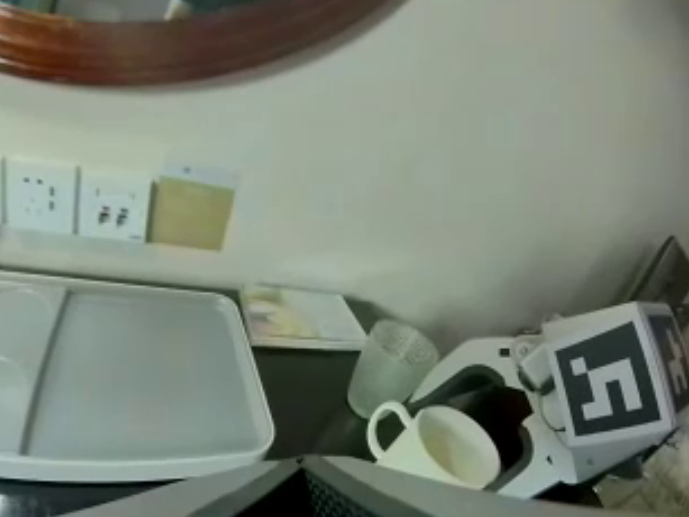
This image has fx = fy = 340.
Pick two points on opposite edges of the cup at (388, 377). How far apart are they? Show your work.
True size: about 11.2 cm
Edge pixels: (369, 415), (413, 329)
Size in the image = sqrt((413 - 369)^2 + (415 - 329)^2) = 97 px
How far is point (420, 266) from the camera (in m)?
0.638
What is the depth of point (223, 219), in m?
0.460
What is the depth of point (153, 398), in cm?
28.8
